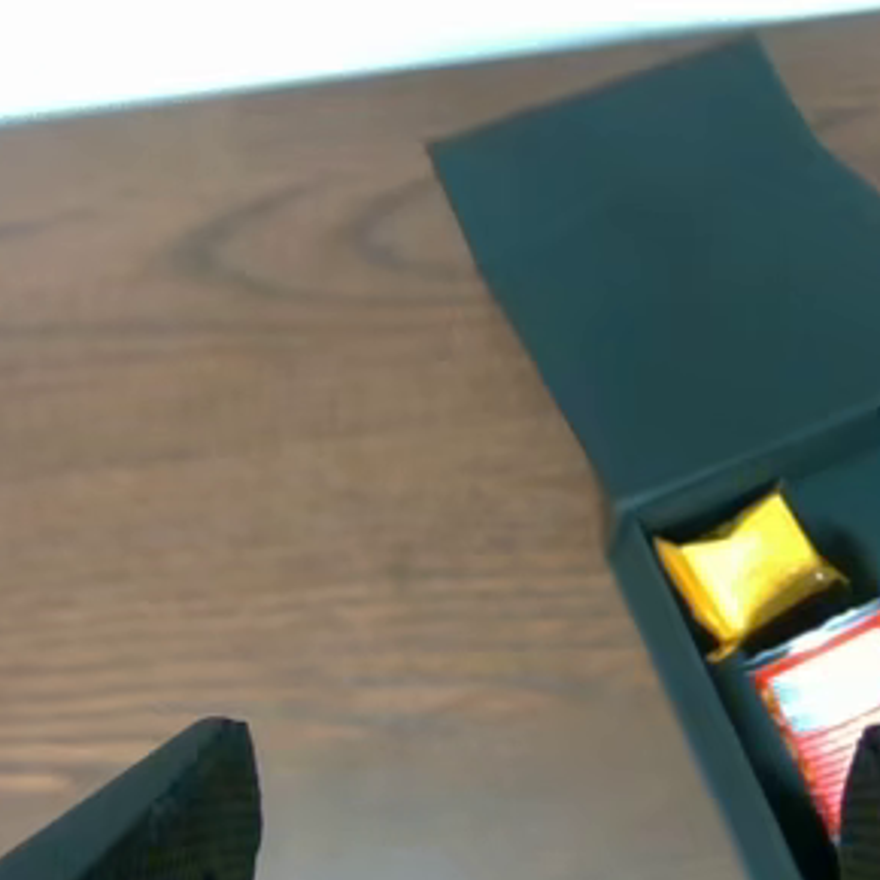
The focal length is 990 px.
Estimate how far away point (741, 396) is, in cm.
42.3
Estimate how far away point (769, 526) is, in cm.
44.5
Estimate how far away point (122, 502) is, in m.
0.479
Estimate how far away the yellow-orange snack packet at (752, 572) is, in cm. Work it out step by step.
Real size ≈ 4.5 cm
Edges: (725, 523), (776, 613)
Size in the image = √((776 − 725)² + (613 − 523)²) = 103 px
Depth = focal length × real size / size in the image = 990 × 4.5 / 103 = 43.3 cm
